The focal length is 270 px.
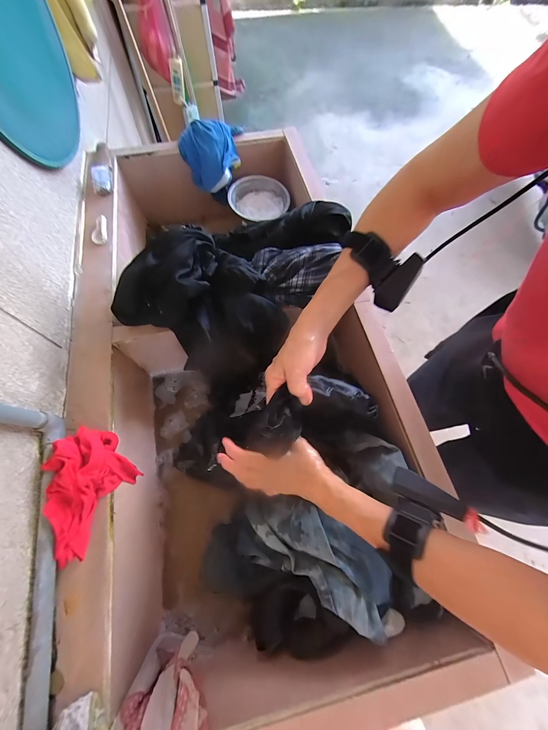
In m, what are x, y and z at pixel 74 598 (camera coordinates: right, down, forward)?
(-0.251, 0.294, 0.340)

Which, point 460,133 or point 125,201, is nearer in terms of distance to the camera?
point 460,133

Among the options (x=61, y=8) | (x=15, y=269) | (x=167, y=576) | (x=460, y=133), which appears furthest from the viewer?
(x=61, y=8)

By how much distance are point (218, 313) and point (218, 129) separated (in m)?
0.54

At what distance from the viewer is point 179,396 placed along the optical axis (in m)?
0.61

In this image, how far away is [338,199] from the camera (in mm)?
2284

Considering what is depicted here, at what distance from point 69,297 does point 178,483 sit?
41.2 centimetres

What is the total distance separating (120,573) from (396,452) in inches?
19.64

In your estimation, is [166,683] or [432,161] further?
[166,683]

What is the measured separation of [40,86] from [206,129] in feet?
1.12

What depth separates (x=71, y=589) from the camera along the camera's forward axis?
34.3 centimetres

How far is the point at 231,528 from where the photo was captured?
50.1 cm

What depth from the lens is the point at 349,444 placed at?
0.47 meters

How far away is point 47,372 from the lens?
0.41m

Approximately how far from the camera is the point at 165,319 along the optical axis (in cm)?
46.1

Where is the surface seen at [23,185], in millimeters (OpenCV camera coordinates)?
(-409, -293, 440)

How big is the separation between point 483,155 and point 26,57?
2.239ft

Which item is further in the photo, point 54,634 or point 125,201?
point 125,201

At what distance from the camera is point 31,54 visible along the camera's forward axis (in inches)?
17.15

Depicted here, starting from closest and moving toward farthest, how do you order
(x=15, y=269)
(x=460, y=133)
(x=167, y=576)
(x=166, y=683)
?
(x=460, y=133)
(x=166, y=683)
(x=15, y=269)
(x=167, y=576)

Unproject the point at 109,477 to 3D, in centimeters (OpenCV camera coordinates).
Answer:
(-23.6, 16.2, 38.8)

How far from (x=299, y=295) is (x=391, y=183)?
0.23 m

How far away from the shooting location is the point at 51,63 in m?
0.47
